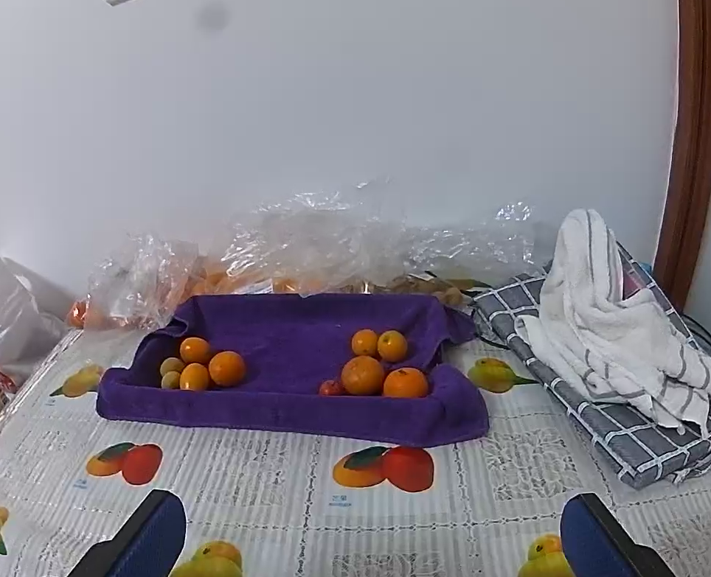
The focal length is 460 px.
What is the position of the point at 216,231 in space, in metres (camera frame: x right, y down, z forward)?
(-0.210, -0.091, 0.671)

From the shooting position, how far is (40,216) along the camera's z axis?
2.211 feet

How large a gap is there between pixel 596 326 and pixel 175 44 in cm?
63.9

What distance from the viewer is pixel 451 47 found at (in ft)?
1.766

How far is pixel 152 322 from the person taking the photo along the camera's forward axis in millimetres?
575

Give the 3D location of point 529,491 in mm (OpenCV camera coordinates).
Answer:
(137, 156, 314)

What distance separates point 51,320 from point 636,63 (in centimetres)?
102.3

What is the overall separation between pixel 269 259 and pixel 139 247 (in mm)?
197

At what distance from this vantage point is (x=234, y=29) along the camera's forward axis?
21.28 inches

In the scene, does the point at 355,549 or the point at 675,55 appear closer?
the point at 355,549

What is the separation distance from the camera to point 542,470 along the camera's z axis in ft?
1.090

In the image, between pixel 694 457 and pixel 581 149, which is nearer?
pixel 694 457

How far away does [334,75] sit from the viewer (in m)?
0.566

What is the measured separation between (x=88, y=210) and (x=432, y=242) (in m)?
0.557

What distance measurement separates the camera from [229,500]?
1.070 feet

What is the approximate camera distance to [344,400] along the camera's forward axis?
0.381m

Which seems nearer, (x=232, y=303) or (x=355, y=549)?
(x=355, y=549)

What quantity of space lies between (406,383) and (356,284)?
0.698 feet

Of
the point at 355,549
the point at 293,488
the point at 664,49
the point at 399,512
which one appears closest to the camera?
the point at 355,549

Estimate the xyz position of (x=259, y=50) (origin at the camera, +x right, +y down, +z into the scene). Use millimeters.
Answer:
(-130, -329, 554)

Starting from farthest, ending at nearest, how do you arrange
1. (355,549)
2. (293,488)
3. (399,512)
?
(293,488) > (399,512) > (355,549)

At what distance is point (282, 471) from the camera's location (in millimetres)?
353

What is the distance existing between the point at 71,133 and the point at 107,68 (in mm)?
123
